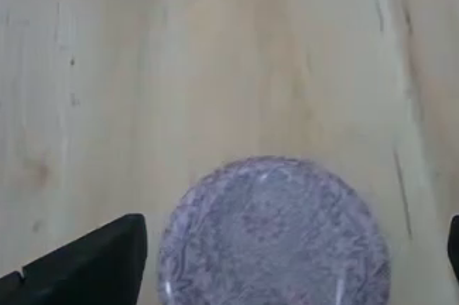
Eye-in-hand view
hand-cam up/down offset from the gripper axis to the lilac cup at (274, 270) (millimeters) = down 12
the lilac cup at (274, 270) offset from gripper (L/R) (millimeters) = left 6
